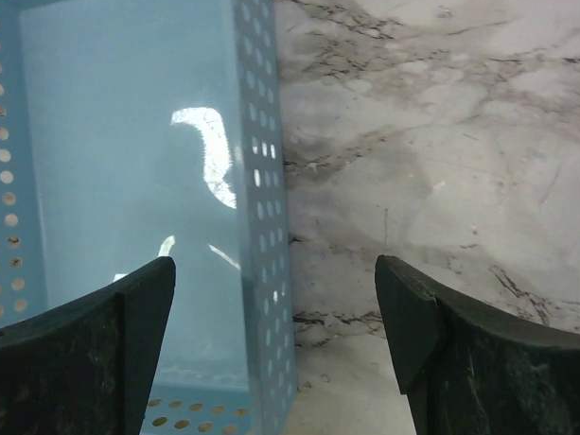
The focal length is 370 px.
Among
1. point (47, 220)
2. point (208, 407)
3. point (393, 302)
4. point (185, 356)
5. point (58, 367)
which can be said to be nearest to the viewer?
point (58, 367)

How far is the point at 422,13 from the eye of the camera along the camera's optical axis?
0.635 ft

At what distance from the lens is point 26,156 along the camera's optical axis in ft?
0.886

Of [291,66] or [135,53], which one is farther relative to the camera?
[135,53]

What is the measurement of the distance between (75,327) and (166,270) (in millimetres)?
58

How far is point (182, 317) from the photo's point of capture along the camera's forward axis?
0.251 meters

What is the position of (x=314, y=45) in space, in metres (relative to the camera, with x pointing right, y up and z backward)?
(0.014, 0.098, -0.211)

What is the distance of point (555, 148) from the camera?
18.1 cm

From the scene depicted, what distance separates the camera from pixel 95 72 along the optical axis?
10.04 inches

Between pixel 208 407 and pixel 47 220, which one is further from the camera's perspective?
pixel 47 220

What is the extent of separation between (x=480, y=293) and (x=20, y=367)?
20.0 centimetres

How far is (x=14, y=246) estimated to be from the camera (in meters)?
0.261

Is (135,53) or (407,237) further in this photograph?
(135,53)

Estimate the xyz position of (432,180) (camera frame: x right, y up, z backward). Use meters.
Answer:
(0.077, 0.020, -0.199)

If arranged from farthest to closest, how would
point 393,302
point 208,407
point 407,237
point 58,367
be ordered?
point 208,407
point 407,237
point 393,302
point 58,367

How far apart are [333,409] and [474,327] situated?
17.9 centimetres

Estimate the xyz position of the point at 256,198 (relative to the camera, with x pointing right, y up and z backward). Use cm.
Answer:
(-1.5, 0.9, -16.5)

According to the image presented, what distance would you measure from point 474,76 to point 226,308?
196mm

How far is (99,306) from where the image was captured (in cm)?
9.2

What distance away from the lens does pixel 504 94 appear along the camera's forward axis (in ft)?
0.610

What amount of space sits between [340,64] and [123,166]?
0.519ft

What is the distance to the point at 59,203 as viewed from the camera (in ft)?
0.898

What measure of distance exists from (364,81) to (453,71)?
46 millimetres
